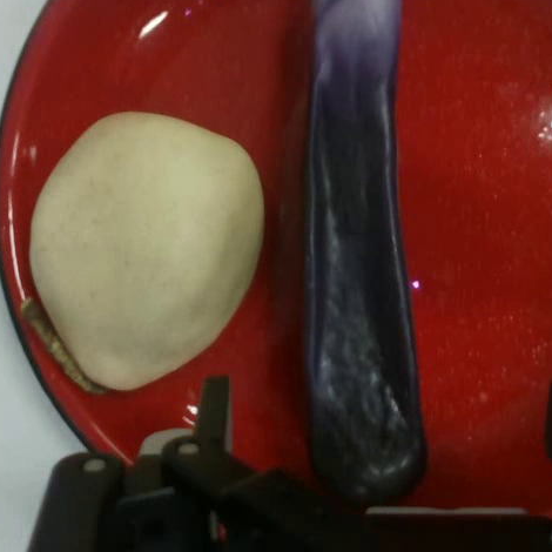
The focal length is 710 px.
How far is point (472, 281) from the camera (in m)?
0.244
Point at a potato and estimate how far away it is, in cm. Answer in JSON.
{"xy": [143, 298], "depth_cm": 20.8}
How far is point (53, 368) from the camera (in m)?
0.240
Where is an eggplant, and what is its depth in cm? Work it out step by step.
Location: (361, 283)
Opposite edges: (307, 248), (402, 243)
Size in the image = √((402 − 307)² + (248 − 243)²) = 95 px
True size ≈ 2.9 cm
Distance from the camera = focal length × true size ÷ size in the image = 710 × 2.9 ÷ 95 = 21.7 cm
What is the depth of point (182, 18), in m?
0.258
